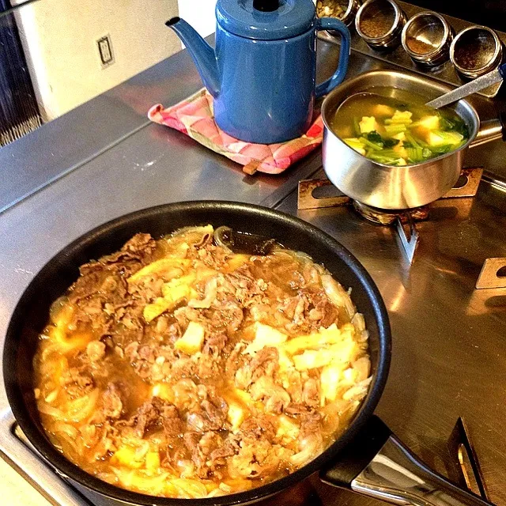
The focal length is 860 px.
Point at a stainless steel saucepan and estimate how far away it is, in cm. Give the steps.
Location: (388, 176)
Endpoints: (323, 156), (504, 135)
Apparent size = √((504 − 323)² + (156 − 135)²) = 182 px
Real size ≈ 19.0 cm
Depth = focal length × real size / apparent size = 860 × 19.0 / 182 = 89.8 cm
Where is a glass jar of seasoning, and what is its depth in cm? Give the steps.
Location: (428, 39)
Endpoints: (421, 12), (433, 66)
Apparent size = √((433 − 421)² + (66 − 12)²) = 55 px
Real size ≈ 7.3 cm
Depth = focal length × real size / apparent size = 860 × 7.3 / 55 = 114.1 cm
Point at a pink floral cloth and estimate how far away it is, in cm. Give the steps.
Location: (228, 145)
Endpoints: (149, 111), (303, 156)
Apparent size = √((303 − 149)² + (156 − 111)²) = 160 px
Real size ≈ 19.3 cm
Depth = focal length × real size / apparent size = 860 × 19.3 / 160 = 103.7 cm
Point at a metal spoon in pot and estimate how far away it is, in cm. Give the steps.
Location: (470, 88)
Endpoints: (428, 107), (505, 70)
Apparent size = √((505 − 428)² + (107 − 70)²) = 85 px
Real size ≈ 9.4 cm
Depth = focal length × real size / apparent size = 860 × 9.4 / 85 = 95.1 cm
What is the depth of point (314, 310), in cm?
82.9
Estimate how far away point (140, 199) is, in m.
0.98
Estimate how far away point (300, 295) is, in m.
0.84
